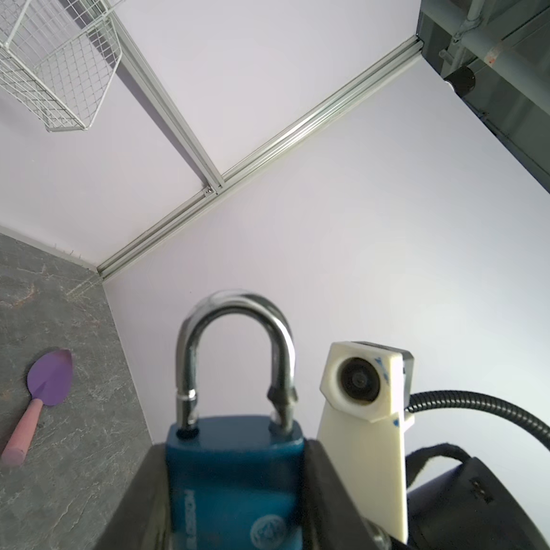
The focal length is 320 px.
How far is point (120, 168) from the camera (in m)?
0.676
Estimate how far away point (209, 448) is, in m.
0.080
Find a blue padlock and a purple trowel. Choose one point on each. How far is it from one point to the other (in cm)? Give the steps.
Blue padlock: pixel (234, 458), depth ≈ 7.8 cm
Purple trowel: pixel (50, 373), depth ≈ 52.7 cm
Offset in the image plane ≈ 31.3 cm
Depth offset = 52.7 - 7.8 = 44.9 cm
Total distance = √(offset in the image plane² + depth offset²) = √(31.3² + 44.9²) = 54.7 cm
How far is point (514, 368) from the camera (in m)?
0.571
